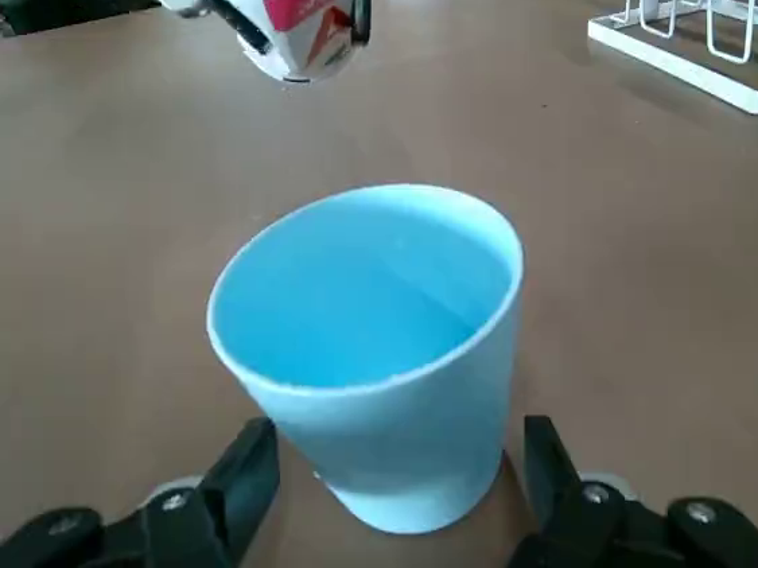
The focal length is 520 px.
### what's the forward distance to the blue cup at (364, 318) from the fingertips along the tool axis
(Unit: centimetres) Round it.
Close to 2 centimetres.

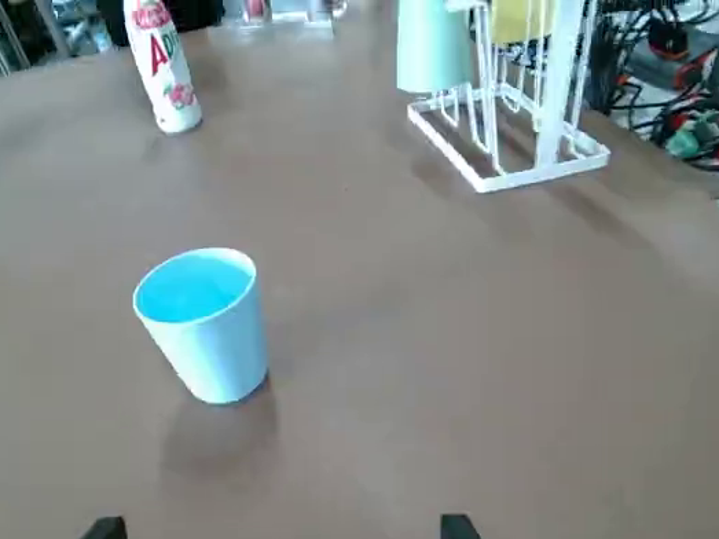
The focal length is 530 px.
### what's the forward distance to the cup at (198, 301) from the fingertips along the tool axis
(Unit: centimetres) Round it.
Close to 22 centimetres.

